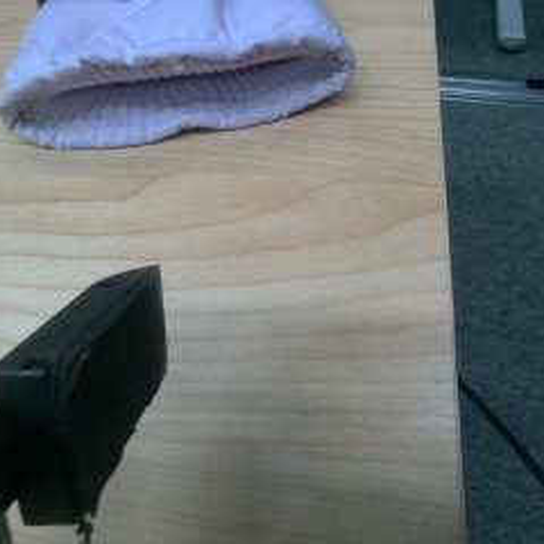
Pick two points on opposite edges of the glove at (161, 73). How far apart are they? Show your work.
True size ≈ 11.3 cm
Edges: (7, 73), (352, 73)
Size in pixels = 352 - 7 = 345 px
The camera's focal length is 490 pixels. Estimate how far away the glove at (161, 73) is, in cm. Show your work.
Depth = focal length * true size / size in pixels = 490 * 11.3 / 345 = 16.0 cm
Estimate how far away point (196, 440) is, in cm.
11.3
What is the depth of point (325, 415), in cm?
11.5
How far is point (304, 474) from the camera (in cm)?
10.7
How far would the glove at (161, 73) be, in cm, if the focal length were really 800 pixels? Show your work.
Depth = focal length * true size / size in pixels = 800 * 11.3 / 345 = 26.2 cm
